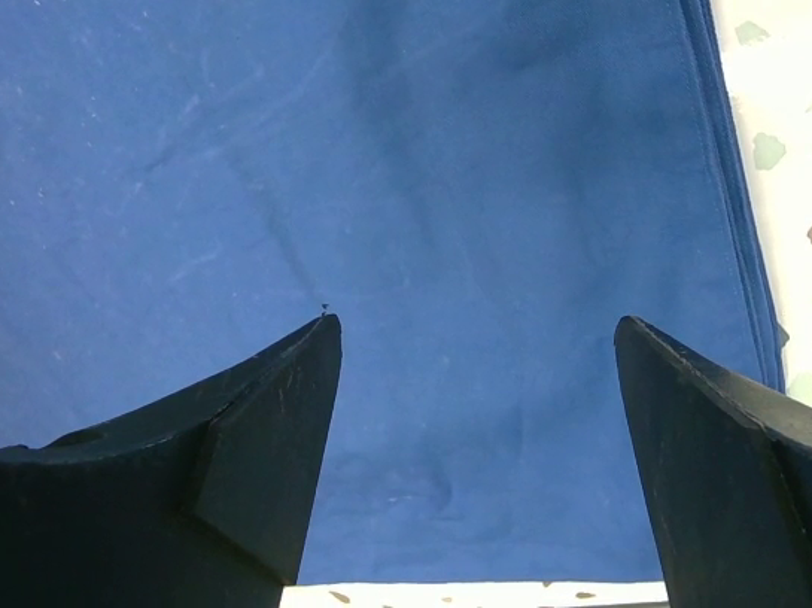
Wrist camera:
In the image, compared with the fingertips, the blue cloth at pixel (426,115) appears higher.
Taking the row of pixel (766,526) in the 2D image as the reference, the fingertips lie above it.
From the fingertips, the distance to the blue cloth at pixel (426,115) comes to 3.7 in.
